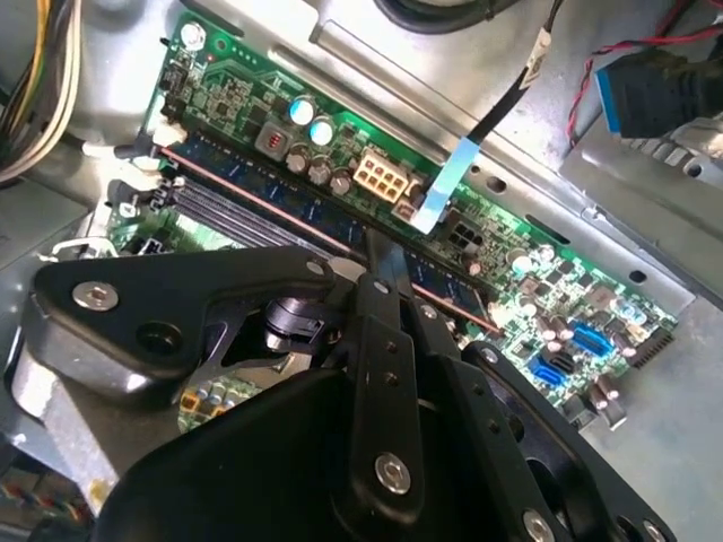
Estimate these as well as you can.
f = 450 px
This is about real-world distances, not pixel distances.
- How far apart, point to point, are pixel [513, 215] and pixel [677, 38]?
- 78 mm
- Along the viewing direction, how far away is pixel [592, 177]?
- 160 mm
- Report the depth value at pixel [513, 215].
- 180 mm
- Is it the case that pixel [644, 172] is closer to the camera than pixel [34, 414]? (yes/no)
- no
- Between pixel [24, 115] and pixel [592, 177], how far is it?
- 206 mm
- Which object, pixel [24, 115] or pixel [677, 38], has more distance to the camera?
- pixel [24, 115]
